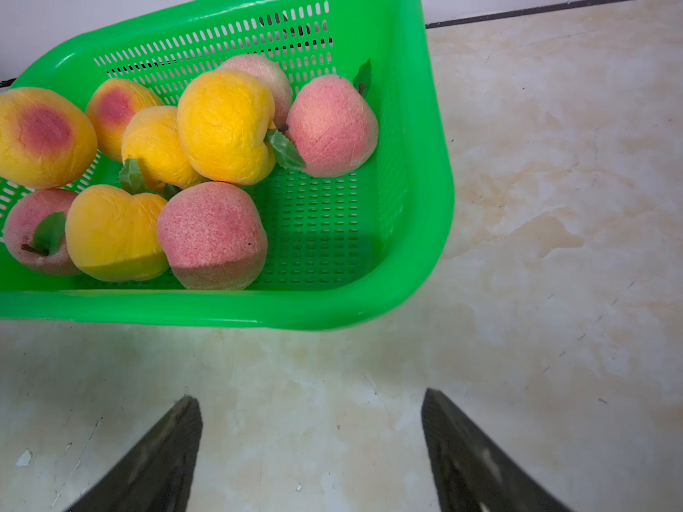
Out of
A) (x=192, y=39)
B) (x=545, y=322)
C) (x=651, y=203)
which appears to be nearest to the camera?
(x=545, y=322)

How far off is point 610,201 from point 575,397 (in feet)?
0.43

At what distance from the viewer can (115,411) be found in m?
0.21

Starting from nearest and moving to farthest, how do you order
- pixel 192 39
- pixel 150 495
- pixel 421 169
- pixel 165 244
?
1. pixel 150 495
2. pixel 421 169
3. pixel 165 244
4. pixel 192 39

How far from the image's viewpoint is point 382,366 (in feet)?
0.66

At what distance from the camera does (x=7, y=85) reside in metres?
0.47

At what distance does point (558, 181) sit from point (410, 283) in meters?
0.18

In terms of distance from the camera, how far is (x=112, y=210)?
0.624 feet

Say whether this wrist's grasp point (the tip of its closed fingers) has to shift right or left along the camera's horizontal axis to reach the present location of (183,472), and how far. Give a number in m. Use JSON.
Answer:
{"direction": "left", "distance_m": 0.035}

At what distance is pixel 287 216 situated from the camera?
0.26 meters

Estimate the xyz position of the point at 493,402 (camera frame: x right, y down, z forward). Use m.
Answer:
(0.091, 0.083, 0.188)

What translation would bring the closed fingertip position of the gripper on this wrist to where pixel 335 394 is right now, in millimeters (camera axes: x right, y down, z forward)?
(5, 40, 103)

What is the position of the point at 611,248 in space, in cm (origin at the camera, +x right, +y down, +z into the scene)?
(17.9, -0.5, 21.4)

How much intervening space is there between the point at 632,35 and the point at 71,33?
696mm

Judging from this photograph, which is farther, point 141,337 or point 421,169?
point 141,337

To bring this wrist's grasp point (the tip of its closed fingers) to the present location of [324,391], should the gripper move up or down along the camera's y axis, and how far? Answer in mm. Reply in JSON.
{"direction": "down", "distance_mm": 39}

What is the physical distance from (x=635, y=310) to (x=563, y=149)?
0.12 m

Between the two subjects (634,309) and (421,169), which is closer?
(421,169)

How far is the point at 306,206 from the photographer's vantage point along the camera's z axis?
258 millimetres

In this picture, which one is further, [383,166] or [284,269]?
[284,269]

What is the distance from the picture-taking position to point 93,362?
0.23m

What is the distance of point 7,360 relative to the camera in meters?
0.24

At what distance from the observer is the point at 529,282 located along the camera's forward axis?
212 millimetres

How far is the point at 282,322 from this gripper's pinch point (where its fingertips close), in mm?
39

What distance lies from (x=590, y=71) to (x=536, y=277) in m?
0.20

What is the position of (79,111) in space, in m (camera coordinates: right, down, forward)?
(-0.226, -0.116, 0.220)

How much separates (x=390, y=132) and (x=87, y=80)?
32.2 cm
